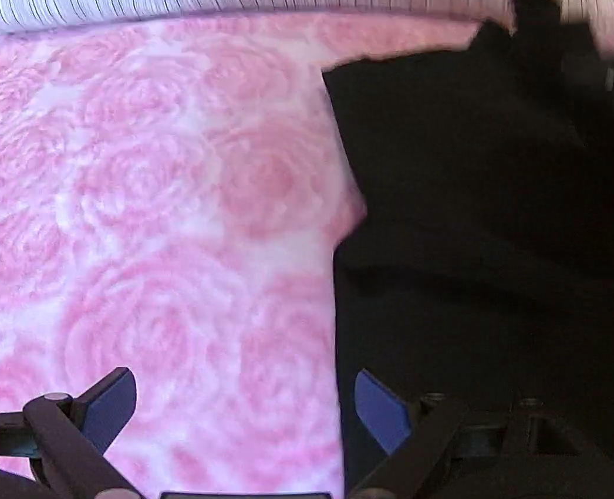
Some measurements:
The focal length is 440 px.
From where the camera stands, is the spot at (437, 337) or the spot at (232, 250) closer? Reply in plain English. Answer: Of the spot at (437, 337) and the spot at (232, 250), the lower depth value goes to the spot at (437, 337).
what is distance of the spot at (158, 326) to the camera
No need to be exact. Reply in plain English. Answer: In this image, the depth of the spot at (158, 326) is roughly 26 cm.
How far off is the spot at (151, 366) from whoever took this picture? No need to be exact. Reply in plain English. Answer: From the lens, the spot at (151, 366) is about 24 cm away.
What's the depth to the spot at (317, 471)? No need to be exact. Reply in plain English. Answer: Looking through the camera, the spot at (317, 471) is about 21 cm away.
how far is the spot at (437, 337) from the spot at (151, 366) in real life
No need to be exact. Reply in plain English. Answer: Straight-line distance, the spot at (151, 366) to the spot at (437, 337): 17 cm.
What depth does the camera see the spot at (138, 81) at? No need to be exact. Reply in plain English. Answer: Relative to the camera, the spot at (138, 81) sits at a depth of 42 cm.
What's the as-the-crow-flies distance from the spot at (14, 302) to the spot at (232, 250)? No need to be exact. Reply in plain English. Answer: Measured in 3D, the distance from the spot at (14, 302) to the spot at (232, 250) is 17 cm.
